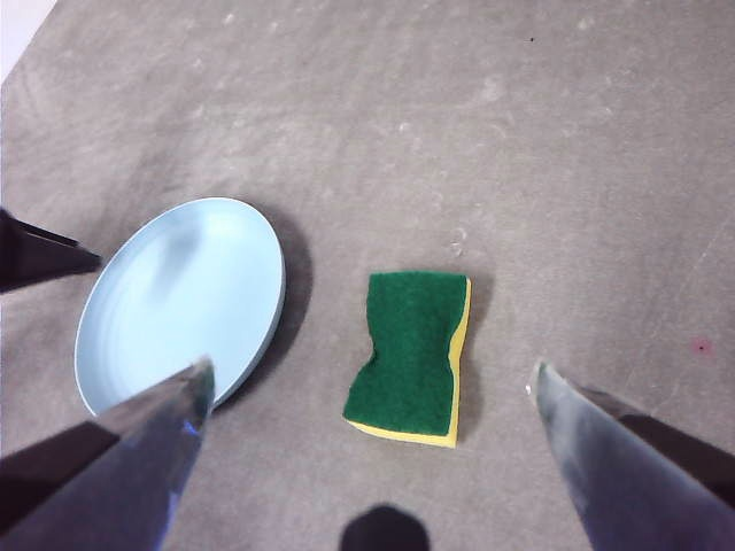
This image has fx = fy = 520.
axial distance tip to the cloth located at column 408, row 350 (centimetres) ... 16
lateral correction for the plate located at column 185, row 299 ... left
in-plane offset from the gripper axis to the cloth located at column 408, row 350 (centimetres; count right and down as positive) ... (+2, +8)
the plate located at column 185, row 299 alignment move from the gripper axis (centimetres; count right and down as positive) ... (-16, +11)
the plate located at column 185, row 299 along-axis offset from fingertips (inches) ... 12
